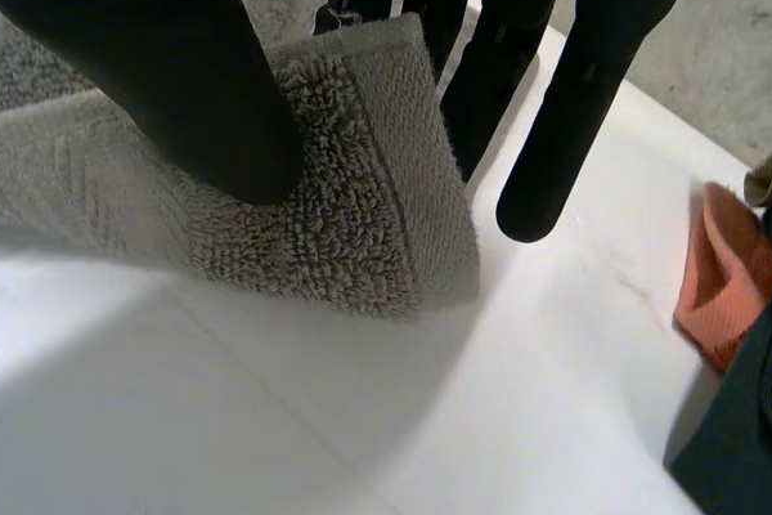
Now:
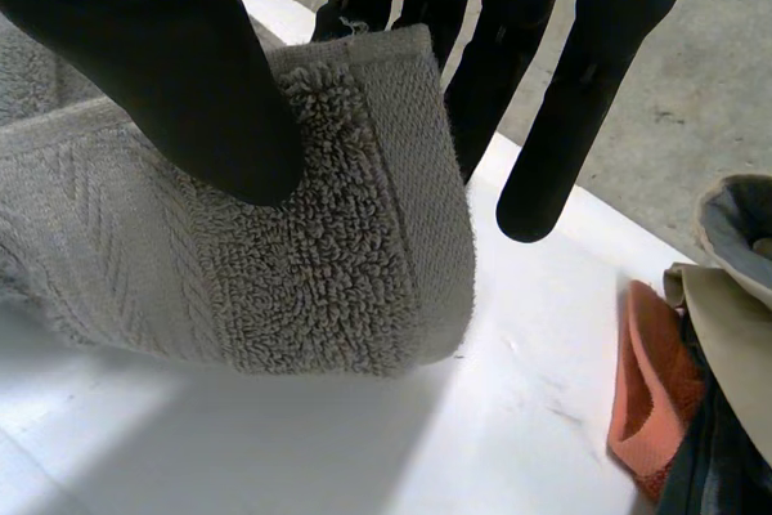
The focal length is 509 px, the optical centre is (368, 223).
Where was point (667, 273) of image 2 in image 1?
[748, 175]
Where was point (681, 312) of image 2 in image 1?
[761, 211]
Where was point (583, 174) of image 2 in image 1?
[659, 86]
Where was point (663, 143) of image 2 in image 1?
[756, 50]
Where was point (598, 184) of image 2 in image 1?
[676, 98]
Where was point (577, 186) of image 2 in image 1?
[650, 99]
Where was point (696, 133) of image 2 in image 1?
out of view
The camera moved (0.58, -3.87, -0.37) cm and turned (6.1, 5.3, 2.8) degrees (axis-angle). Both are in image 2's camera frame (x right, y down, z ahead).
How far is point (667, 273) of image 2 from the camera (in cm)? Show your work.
Match in image 1: (748, 175)
Lens distortion: small
Without the rotation = (748, 175) rotated by (-6.1, -5.3, -2.8) degrees = (676, 214)
Shift in y = 214 - 273 = -59 px
Pixels from centre = 214 - 223 = -9 px
Depth = (focal length * move down - pixels from centre * move ahead) / shift = (509 * (-3.87) - (-9) * (-0.37)) / (-59) = (-1969.83 - 3.33) / (-59) = -1973.16 / (-59) = 33.4 cm
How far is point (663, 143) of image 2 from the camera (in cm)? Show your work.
Match in image 1: (756, 50)
Lens distortion: small
Without the rotation = (756, 50) rotated by (-6.1, -5.3, -2.8) degrees = (670, 101)
Shift in y = 101 - 143 = -42 px
Pixels from centre = 101 - 223 = -122 px
Depth = (focal length * move down - pixels from centre * move ahead) / shift = (509 * (-3.87) - (-122) * (-0.37)) / (-42) = (-1969.83 - 45.14) / (-42) = -2014.97 / (-42) = 48.0 cm
